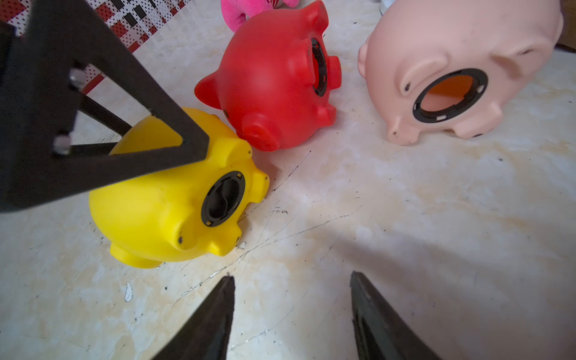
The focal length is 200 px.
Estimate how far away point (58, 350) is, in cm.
18.1
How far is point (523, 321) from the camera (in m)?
0.121
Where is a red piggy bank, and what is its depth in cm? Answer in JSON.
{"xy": [271, 84], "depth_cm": 15.0}
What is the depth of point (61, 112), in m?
0.062
